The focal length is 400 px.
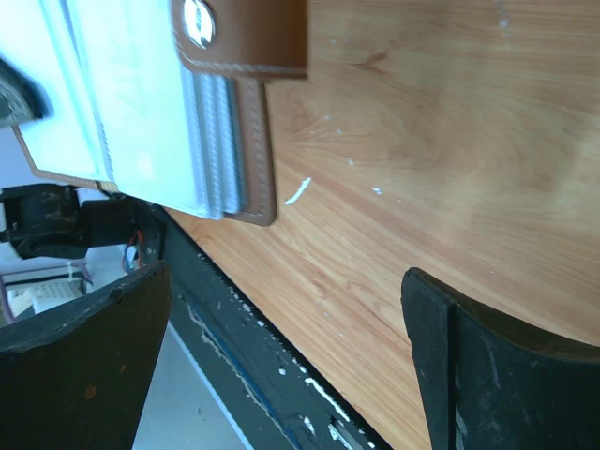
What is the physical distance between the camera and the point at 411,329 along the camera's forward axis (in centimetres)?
13.5

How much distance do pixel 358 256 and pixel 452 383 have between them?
14.5 centimetres

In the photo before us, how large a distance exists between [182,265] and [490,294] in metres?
0.35

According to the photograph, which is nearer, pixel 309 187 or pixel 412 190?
pixel 412 190

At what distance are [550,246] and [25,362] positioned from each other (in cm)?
17.5

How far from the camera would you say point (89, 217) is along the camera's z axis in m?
0.50

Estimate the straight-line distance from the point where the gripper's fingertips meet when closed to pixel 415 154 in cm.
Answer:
10.1

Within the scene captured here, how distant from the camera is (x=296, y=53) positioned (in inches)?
4.47

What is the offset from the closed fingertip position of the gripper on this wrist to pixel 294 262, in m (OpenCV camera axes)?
(0.002, 0.010, 0.144)

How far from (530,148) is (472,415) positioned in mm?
119

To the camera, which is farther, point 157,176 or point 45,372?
point 157,176

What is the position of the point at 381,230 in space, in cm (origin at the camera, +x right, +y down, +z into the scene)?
(4.6, 0.3, 22.8)

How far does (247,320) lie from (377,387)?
0.15 meters

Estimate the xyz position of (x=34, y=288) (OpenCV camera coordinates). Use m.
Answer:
(-0.550, 0.131, 0.828)

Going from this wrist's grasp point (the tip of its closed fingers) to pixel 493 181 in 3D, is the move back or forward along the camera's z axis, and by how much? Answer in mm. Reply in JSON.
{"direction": "forward", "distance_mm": 27}

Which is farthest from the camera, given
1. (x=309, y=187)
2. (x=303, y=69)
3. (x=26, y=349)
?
(x=309, y=187)

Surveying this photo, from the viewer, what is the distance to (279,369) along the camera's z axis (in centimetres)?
32.3

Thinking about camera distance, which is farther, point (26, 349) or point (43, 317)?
point (43, 317)

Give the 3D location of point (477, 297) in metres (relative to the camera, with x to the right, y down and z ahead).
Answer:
(0.083, 0.034, 0.186)

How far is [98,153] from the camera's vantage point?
159mm

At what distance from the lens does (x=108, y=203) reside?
521 millimetres

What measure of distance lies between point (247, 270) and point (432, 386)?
9.77 inches

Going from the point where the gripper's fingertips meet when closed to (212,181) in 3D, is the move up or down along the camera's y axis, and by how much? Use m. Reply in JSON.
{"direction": "up", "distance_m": 0.032}

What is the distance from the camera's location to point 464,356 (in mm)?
92

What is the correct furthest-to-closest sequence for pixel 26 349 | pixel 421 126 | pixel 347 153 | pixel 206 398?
pixel 206 398
pixel 347 153
pixel 421 126
pixel 26 349

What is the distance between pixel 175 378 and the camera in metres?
0.49

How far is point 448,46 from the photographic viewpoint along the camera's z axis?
0.611ft
